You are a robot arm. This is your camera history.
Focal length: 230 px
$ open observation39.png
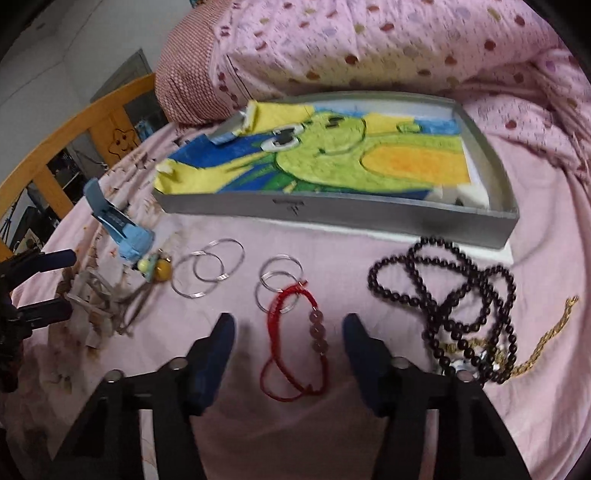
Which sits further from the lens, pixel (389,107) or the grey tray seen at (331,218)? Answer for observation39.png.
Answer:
Out of the grey tray seen at (331,218) and pixel (389,107), the one further from the camera is pixel (389,107).
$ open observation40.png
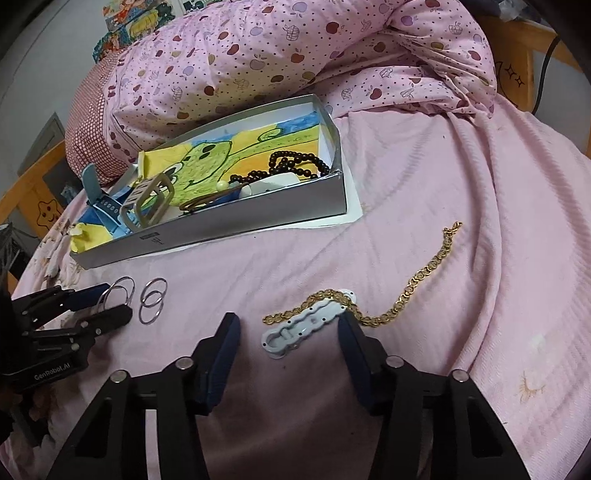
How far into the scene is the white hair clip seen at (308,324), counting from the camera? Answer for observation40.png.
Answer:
Relative to the camera, the white hair clip seen at (308,324) sits at a depth of 11.2 cm.
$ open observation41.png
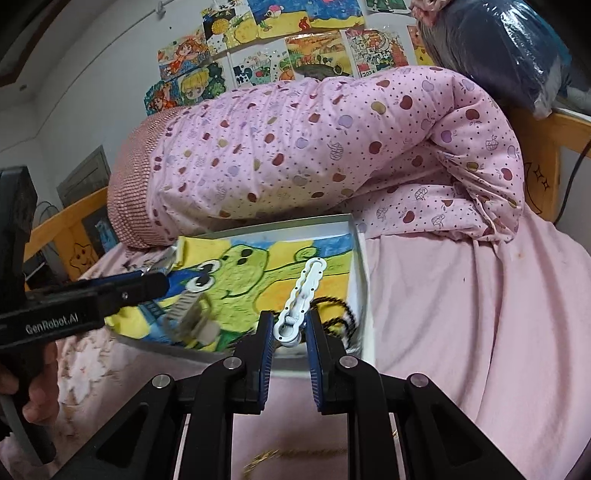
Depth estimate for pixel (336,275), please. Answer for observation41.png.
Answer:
The camera sees pixel (336,275) at a depth of 29.4 cm.
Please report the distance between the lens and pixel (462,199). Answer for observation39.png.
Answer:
Judging by eye, pixel (462,199) is 11.2 cm from the camera.
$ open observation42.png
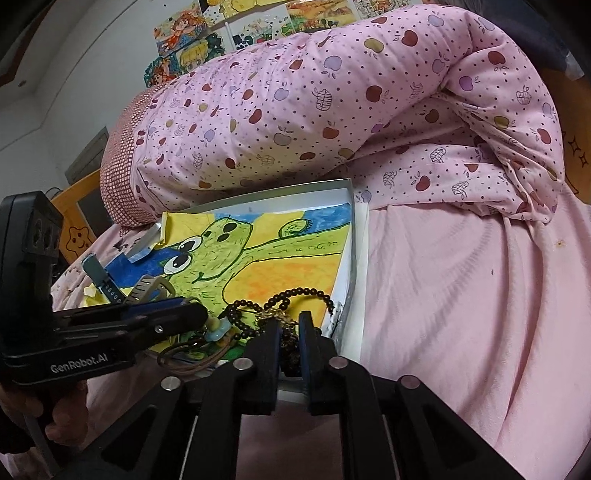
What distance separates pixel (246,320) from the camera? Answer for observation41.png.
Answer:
The depth of pixel (246,320) is 25.7 cm.
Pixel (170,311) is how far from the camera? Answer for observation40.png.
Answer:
From where the picture was taken, pixel (170,311) is about 14.3 cm away.
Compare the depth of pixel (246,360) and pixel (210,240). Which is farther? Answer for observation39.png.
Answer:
Out of pixel (246,360) and pixel (210,240), the one further from the camera is pixel (210,240).
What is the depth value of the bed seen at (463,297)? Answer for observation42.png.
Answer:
The estimated depth of the bed seen at (463,297) from the camera is 13.4 cm.
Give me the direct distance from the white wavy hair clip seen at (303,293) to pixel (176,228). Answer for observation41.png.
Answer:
Straight-line distance, the white wavy hair clip seen at (303,293) to pixel (176,228): 39.0 cm.
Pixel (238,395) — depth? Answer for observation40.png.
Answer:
Pixel (238,395) appears at a camera distance of 9.3 cm.
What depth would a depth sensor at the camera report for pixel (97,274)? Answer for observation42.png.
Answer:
Pixel (97,274) sits 18.3 cm from the camera.
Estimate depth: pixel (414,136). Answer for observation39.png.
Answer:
Pixel (414,136) has a depth from the camera of 24.0 cm.
